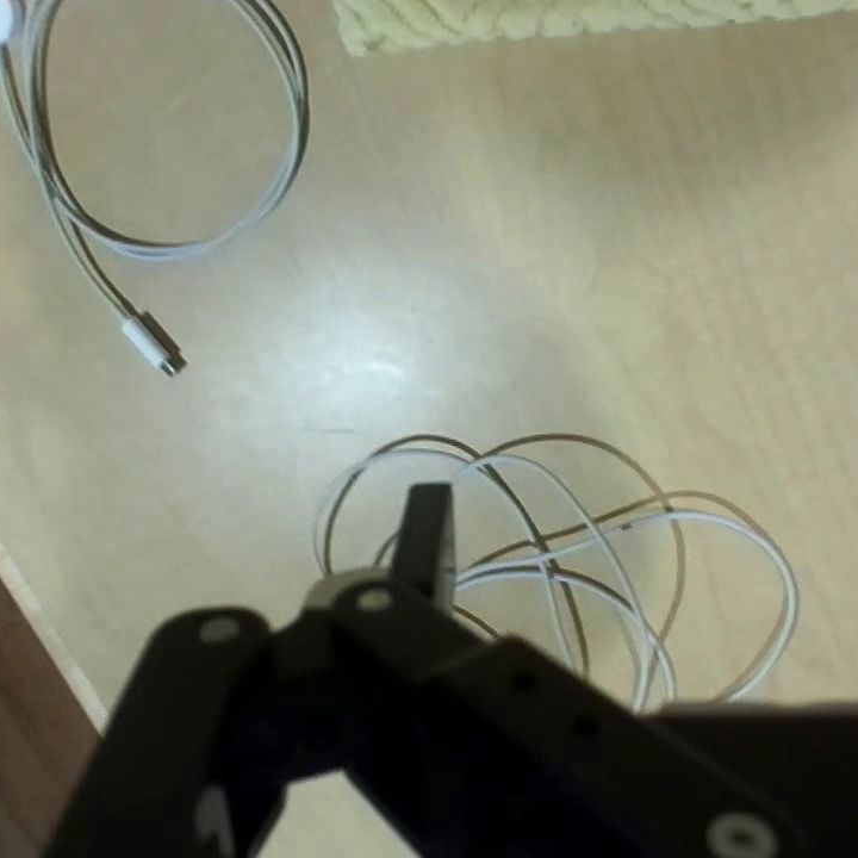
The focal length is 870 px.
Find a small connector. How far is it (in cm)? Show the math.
Pixel: (147, 335)
Opposite edges: (130, 316), (178, 372)
Span in pixels = √((178 - 130)² + (372 - 316)²) = 74 px
Real span ≈ 3.4 cm
Depth = focal length × real span / span in pixels = 870 × 3.4 / 74 = 40.0 cm
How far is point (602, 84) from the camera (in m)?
0.336
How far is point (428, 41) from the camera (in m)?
0.329
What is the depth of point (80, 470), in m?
0.453
